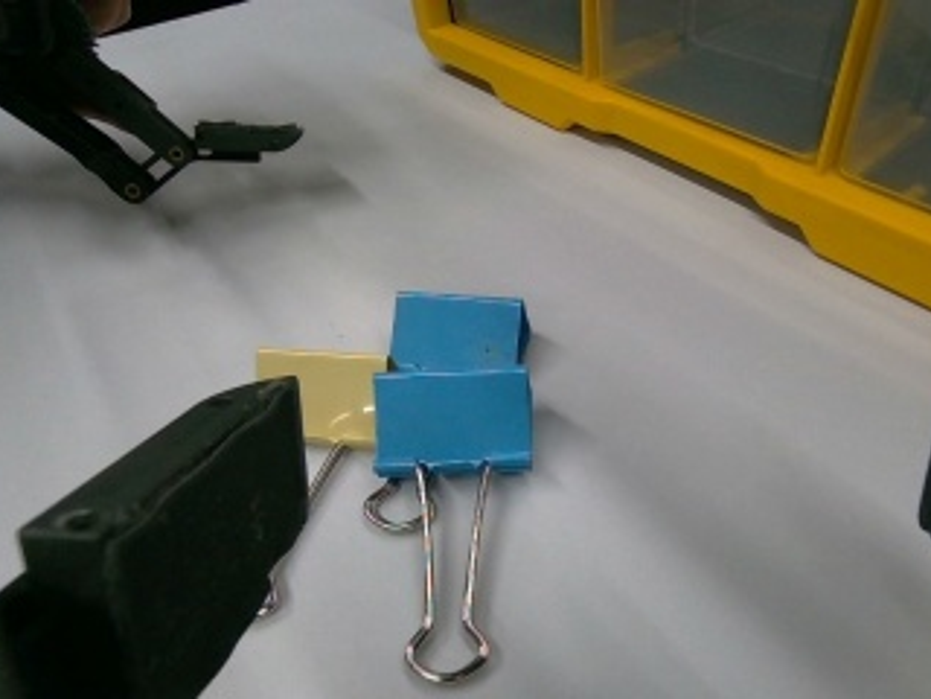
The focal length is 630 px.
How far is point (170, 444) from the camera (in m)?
0.067
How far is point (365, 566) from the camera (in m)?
0.160
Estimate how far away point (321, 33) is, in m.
0.446
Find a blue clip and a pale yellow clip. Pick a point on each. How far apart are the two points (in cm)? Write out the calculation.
Blue clip: at (458, 333), depth: about 19.6 cm
Pale yellow clip: at (333, 374), depth: about 18.2 cm
Gap across the image: about 3.6 cm
Depth gap = 19.6 - 18.2 = 1.4 cm
Distance = sqrt(gap across the image^2 + depth gap^2) = sqrt(3.6^2 + 1.4^2) = 3.9 cm
